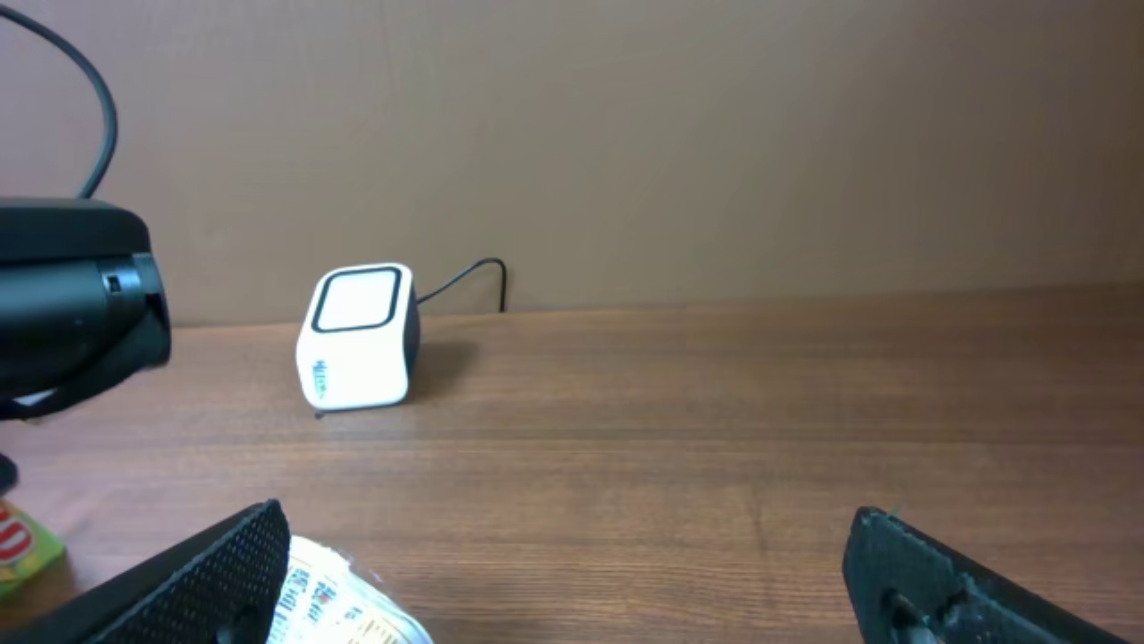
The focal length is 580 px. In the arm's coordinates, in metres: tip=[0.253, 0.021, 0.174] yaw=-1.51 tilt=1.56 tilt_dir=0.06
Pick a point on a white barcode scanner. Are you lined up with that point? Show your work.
White barcode scanner: at (360, 340)
Going straight down, the gripper lands: below the image
Gap right in the image ~ -0.180 m
Gap up in the image ~ 0.349 m
Image right, in the arm's axes = (cos(yaw), sin(yaw)) = (cos(-1.51), sin(-1.51)) = (0.061, -0.998)
Image up, in the arm's axes = (-sin(yaw), cos(yaw)) = (0.998, 0.061)
Move = gap right * image right + gap up * image up = -0.180 * (0.061, -0.998) + 0.349 * (0.998, 0.061) = (0.337, 0.201) m
New position = tip + move = (0.253, 0.021) + (0.337, 0.201) = (0.590, 0.222) m
Length of the move = sqrt(0.337**2 + 0.201**2) = 0.392 m
Lined up (within 0.02 m)? 0.392 >= 0.02, so no
